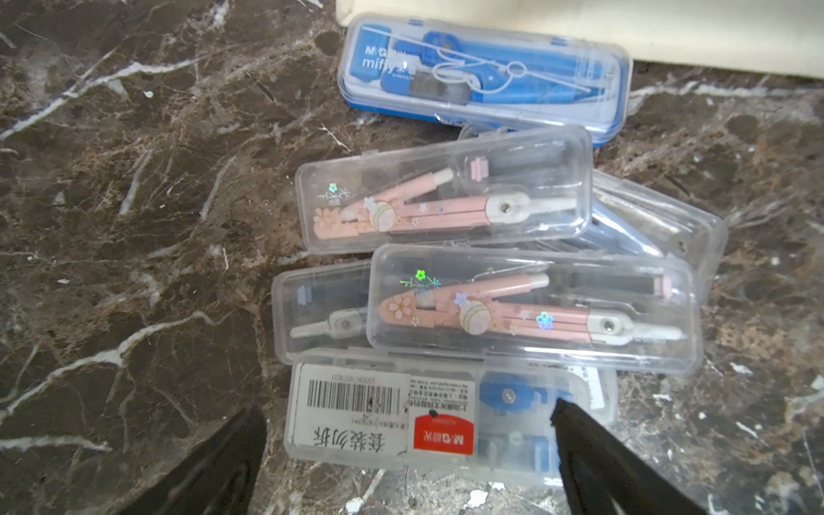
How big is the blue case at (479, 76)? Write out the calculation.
Actual size: about 15.6 cm
Opposite edges: (342, 56), (626, 98)
Size in pixels = sqrt((626 - 342)^2 + (98 - 56)^2) = 287 px
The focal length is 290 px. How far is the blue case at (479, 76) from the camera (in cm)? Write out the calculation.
Distance from the camera = focal length * actual size / size in pixels = 290 * 15.6 / 287 = 15.8 cm
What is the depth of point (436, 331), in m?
0.12
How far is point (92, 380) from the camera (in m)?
0.17
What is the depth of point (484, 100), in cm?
15.8
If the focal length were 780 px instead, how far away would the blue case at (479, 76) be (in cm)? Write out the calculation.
Distance from the camera = focal length * actual size / size in pixels = 780 * 15.6 / 287 = 42.4 cm
